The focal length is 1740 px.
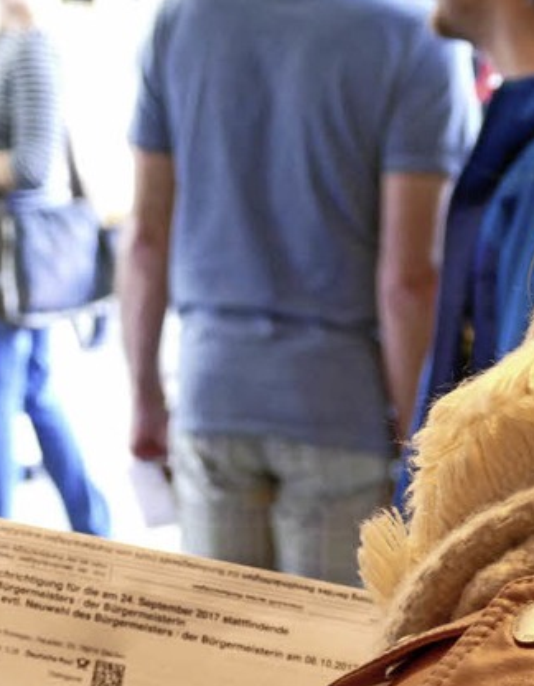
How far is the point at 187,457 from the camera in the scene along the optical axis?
256 centimetres

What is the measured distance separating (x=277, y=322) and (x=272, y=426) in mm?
149

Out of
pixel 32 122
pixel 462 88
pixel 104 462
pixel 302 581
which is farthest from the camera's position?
pixel 104 462

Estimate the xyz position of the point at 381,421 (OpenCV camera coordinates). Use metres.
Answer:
(0.16, 0.11, 2.45)

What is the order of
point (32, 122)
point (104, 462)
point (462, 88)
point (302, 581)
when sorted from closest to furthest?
point (302, 581) < point (462, 88) < point (32, 122) < point (104, 462)

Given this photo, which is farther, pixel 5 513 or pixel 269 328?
pixel 5 513

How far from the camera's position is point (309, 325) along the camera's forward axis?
97.1 inches

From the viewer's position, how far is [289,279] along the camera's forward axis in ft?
8.10

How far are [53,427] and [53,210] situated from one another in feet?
2.19

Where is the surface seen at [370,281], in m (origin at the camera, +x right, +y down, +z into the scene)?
(0.14, -0.09, 2.47)

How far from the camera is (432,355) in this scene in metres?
1.69

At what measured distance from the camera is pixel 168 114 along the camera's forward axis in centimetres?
263

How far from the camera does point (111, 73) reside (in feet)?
23.4

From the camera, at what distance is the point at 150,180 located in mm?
2681

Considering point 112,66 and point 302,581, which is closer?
point 302,581

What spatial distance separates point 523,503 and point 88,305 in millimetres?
3585

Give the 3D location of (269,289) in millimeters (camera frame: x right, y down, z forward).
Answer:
(3, -75, 2461)

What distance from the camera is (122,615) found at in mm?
1021

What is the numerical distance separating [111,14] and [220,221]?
6.17 m

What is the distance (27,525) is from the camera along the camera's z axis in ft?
3.35

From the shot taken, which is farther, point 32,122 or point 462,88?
point 32,122

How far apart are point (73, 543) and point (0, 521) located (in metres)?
0.05

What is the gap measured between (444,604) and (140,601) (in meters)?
0.40
